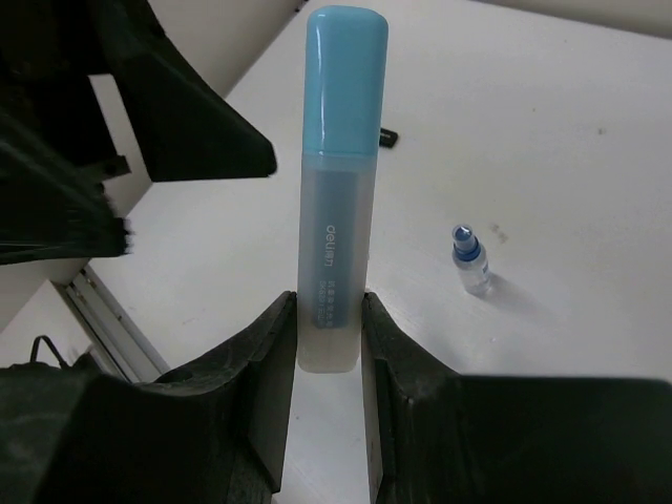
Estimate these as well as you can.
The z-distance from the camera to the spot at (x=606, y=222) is 0.430 metres.
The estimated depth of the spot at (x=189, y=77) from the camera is 0.162 metres.
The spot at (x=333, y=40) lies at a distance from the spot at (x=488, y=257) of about 0.390 metres.
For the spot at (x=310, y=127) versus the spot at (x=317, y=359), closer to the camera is the spot at (x=310, y=127).
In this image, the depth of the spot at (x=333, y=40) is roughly 0.113 metres.
